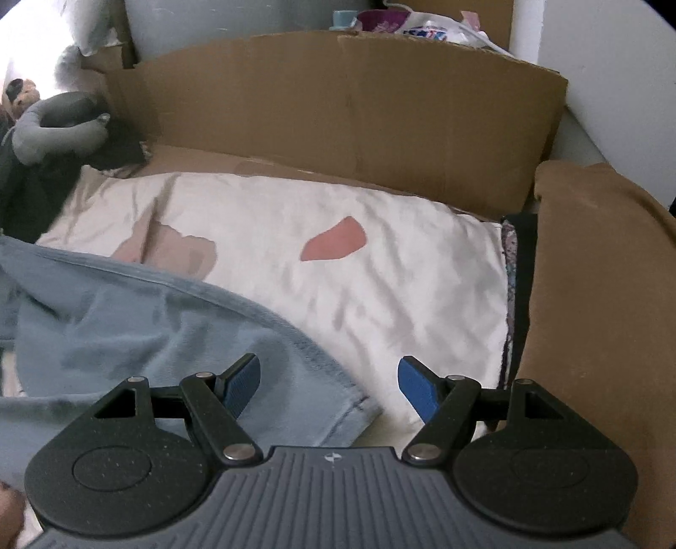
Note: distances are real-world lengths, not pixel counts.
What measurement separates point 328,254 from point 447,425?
260 mm

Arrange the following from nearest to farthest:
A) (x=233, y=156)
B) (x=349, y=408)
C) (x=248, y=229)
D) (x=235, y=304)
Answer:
(x=349, y=408)
(x=235, y=304)
(x=248, y=229)
(x=233, y=156)

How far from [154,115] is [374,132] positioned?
1.660 ft

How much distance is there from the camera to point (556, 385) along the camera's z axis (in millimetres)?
146

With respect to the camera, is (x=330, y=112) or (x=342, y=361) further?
(x=330, y=112)

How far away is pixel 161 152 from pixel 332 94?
0.431m

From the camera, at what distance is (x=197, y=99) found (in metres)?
0.430

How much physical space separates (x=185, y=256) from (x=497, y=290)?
34.4 cm

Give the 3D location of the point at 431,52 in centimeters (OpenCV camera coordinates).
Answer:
(8.4, -22.9, 22.7)

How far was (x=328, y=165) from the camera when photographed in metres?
0.406

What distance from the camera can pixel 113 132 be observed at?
1.597ft

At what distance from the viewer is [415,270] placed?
0.981 ft

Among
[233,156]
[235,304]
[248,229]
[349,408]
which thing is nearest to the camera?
[349,408]

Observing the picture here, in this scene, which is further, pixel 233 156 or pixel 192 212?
pixel 233 156

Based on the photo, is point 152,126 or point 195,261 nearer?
point 195,261

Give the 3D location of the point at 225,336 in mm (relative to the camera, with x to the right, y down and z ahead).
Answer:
(-103, 40, 258)

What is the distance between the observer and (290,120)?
0.379 metres

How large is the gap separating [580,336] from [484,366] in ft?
0.324

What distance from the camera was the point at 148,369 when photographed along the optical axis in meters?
0.241

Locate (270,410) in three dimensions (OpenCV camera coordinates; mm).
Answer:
(-57, 93, 226)

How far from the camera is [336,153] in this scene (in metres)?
0.387

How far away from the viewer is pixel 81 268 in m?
0.299

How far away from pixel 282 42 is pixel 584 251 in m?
0.394
